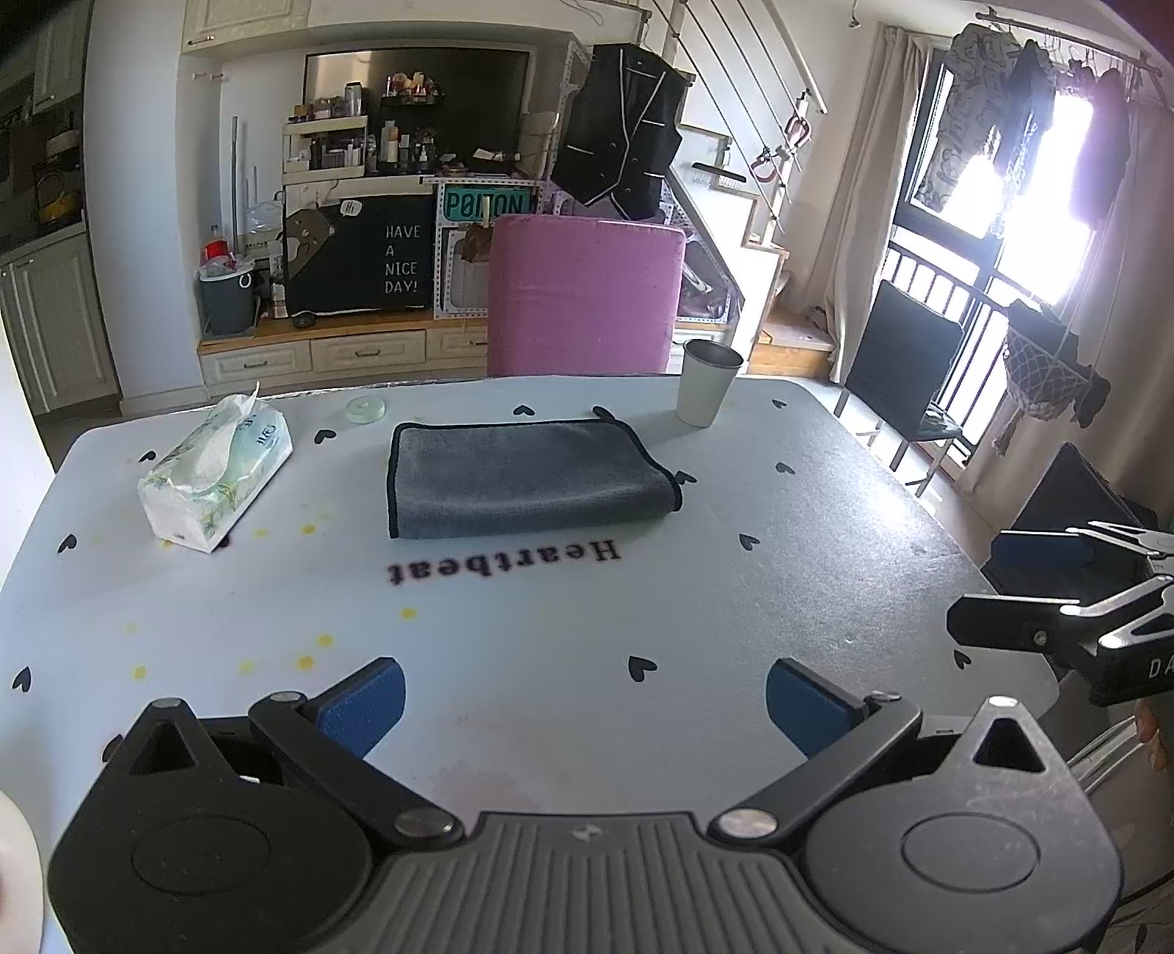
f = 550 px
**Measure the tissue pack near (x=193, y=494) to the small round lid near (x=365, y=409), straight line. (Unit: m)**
About 0.268 metres.

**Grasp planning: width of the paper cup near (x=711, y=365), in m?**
About 0.065 metres.

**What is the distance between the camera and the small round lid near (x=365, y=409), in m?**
About 0.633 metres.

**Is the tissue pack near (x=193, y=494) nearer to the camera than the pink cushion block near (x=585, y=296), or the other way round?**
The tissue pack.

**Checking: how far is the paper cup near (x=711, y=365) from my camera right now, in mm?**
About 660 millimetres.

